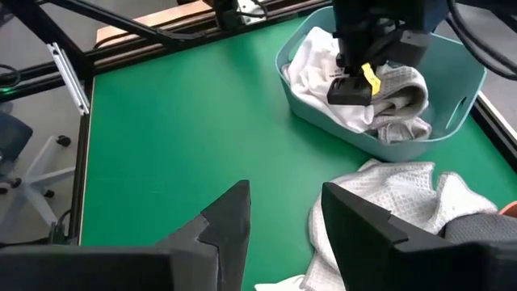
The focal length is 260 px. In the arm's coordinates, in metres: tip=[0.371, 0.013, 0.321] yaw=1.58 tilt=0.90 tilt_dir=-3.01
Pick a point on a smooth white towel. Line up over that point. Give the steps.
Smooth white towel: pixel (311, 68)
Spot straight below the gripper: (301, 269)
Error right in the picture ~ 0.039 m
Error up in the picture ~ 0.288 m
Picture right, in the arm's axes = (cos(yaw), sin(yaw)) = (cos(1.58), sin(1.58)) = (-0.009, 1.000)
Picture up, in the arm's axes = (-sin(yaw), cos(yaw)) = (-1.000, -0.009)
Move = error right * picture right + error up * picture up = 0.039 * (-0.009, 1.000) + 0.288 * (-1.000, -0.009) = (-0.288, 0.036) m
New position = tip + move = (0.371, 0.013) + (-0.288, 0.036) = (0.083, 0.049) m
Length of the move = sqrt((-0.288)**2 + 0.036**2) = 0.290 m
Already lined up (within 0.02 m)? 0.290 >= 0.02, so no
